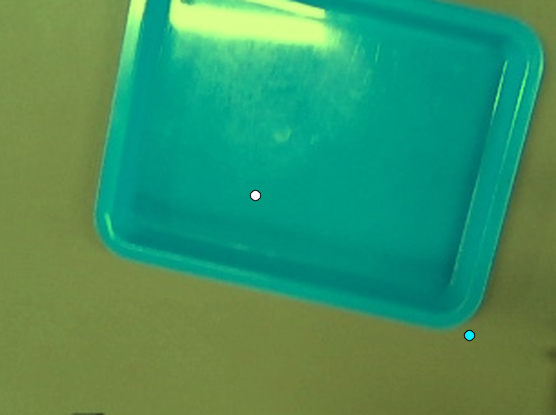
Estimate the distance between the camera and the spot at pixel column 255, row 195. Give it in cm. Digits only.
61.7
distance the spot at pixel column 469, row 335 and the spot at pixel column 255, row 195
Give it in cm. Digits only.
22.5
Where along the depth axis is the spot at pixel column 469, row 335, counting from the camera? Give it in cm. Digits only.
61.6
